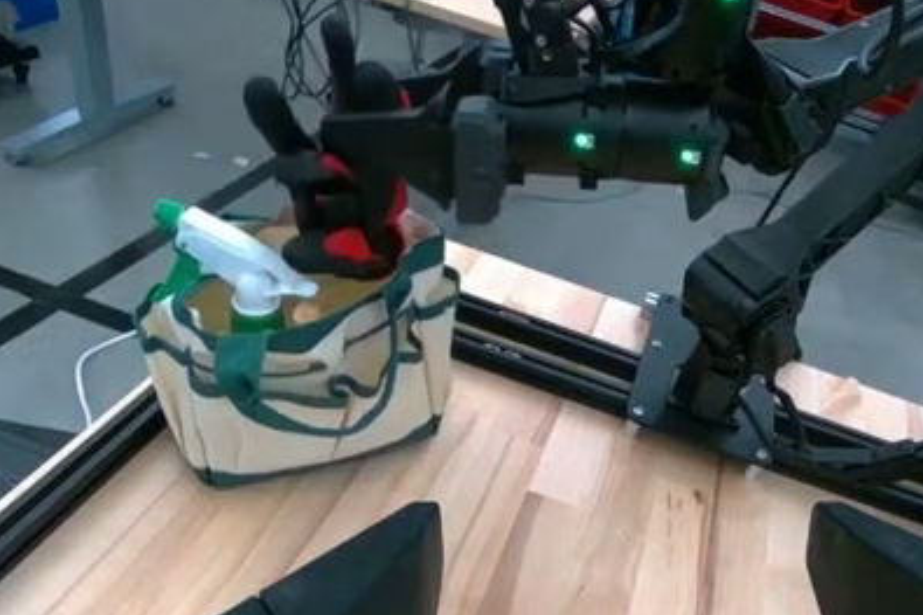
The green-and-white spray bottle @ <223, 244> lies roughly 38.1 cm from the fingertips.
